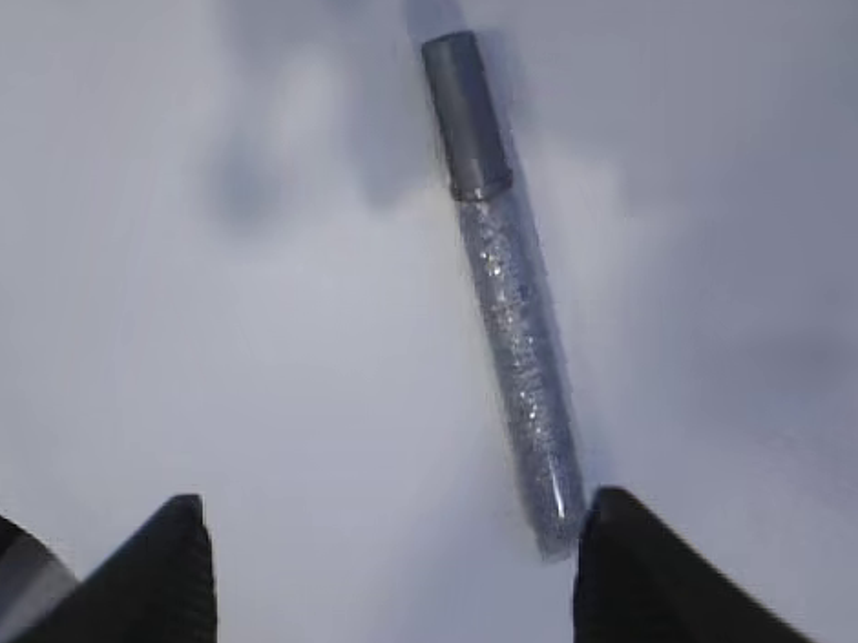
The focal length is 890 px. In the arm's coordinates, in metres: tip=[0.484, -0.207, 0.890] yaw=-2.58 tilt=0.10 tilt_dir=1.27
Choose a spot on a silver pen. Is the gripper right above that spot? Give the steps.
Silver pen: at (506, 274)
Spot straight below the gripper: (415, 243)
Offset right in the picture ≈ 0.020 m
Offset up in the picture ≈ -0.002 m
Picture right, in the arm's axes = (cos(yaw), sin(yaw)) = (cos(-2.58), sin(-2.58)) = (-0.846, -0.533)
Picture up, in the arm's axes = (-sin(yaw), cos(yaw)) = (0.533, -0.846)
Move = offset right × picture right + offset up × picture up = 0.020 × (-0.846, -0.533) + (-0.002) × (0.533, -0.846) = (-0.018, -0.009) m
Target = tip + move = (0.484, -0.207) + (-0.018, -0.009) = (0.466, -0.216) m
Length of the move = √((-0.018)² + (-0.009)²) = 0.02012 m
Lined up (within 0.02 m)? 0.02012 ≥ 0.02, so no
